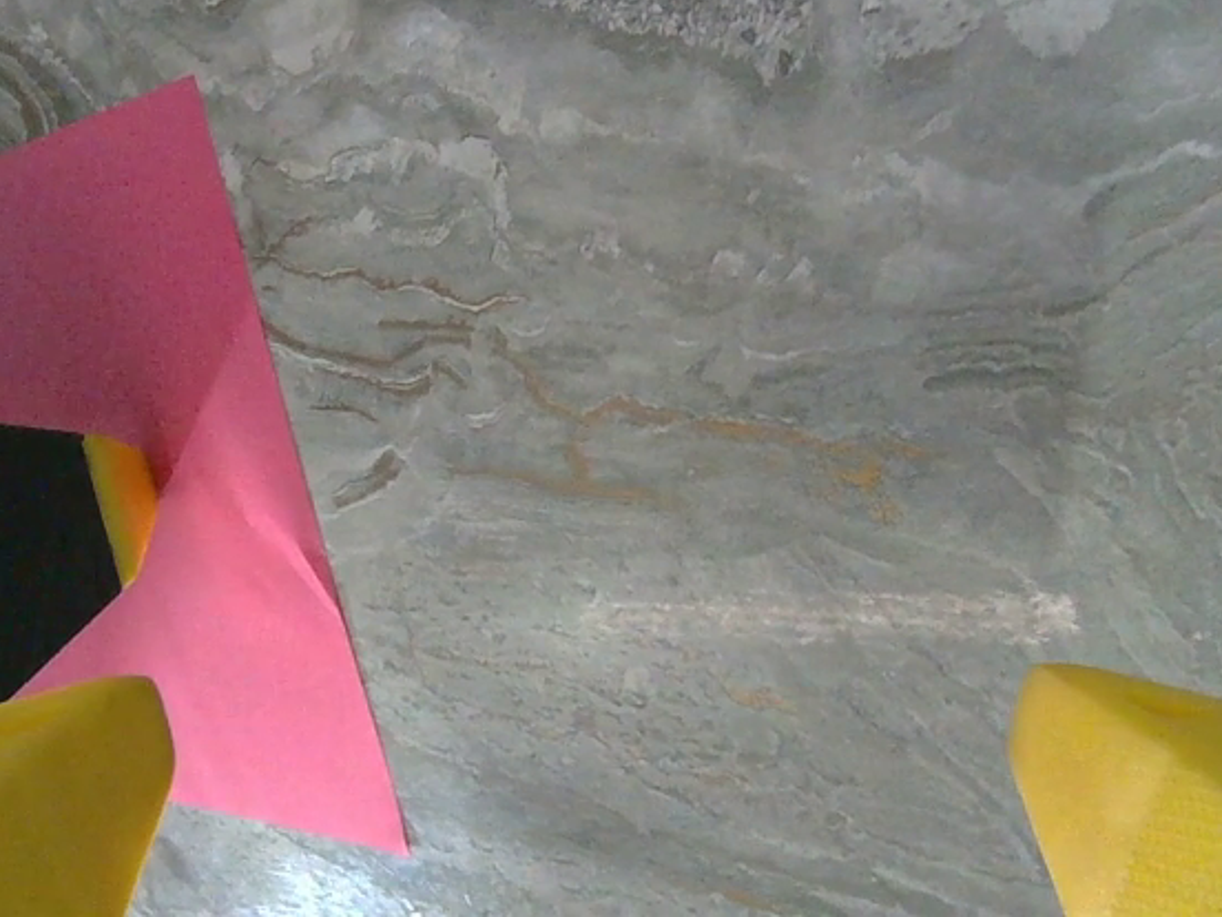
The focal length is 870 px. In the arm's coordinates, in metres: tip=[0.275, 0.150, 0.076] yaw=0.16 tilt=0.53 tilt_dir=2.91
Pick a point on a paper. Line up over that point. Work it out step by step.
Paper: pixel (60, 286)
Going straight down, the gripper lands at: (766, 513)
Gap right in the picture ≈ -0.183 m
Gap up in the picture ≈ 0.031 m
Picture right, in the arm's axes = (cos(yaw), sin(yaw)) = (cos(0.16), sin(0.16)) = (0.987, 0.159)
Picture up, in the arm's axes = (-sin(yaw), cos(yaw)) = (-0.159, 0.987)
Move = gap right × picture right + gap up × picture up = -0.183 × (0.987, 0.159) + 0.031 × (-0.159, 0.987) = (-0.186, 0.001) m
Target = tip + move = (0.275, 0.150) + (-0.186, 0.001) = (0.089, 0.151) m
Length of the move = √((-0.186)² + 0.001²) = 0.186 m
Already lined up (within 0.02 m)? 0.186 ≥ 0.02, so no
